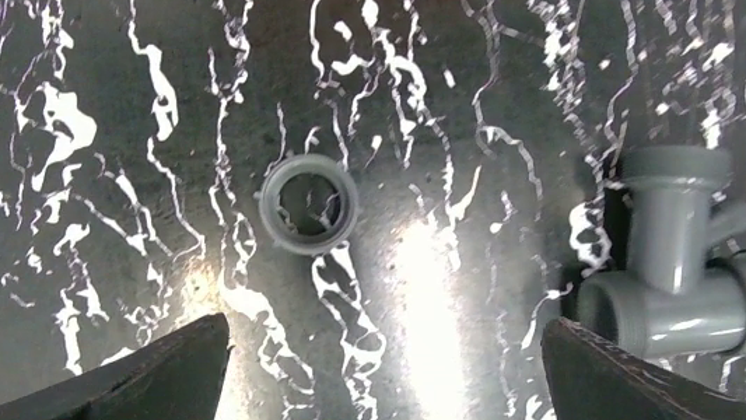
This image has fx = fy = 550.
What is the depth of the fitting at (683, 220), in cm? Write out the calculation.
Physical size ≈ 11.6 cm
Edges: (683, 146), (685, 351)
Size in pixels = √((685 − 683)² + (351 − 146)²) = 205 px
Depth = focal length × physical size / size in pixels = 550 × 11.6 / 205 = 31.1 cm
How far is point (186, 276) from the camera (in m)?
0.316
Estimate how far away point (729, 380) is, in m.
0.370
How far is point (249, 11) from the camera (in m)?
0.313
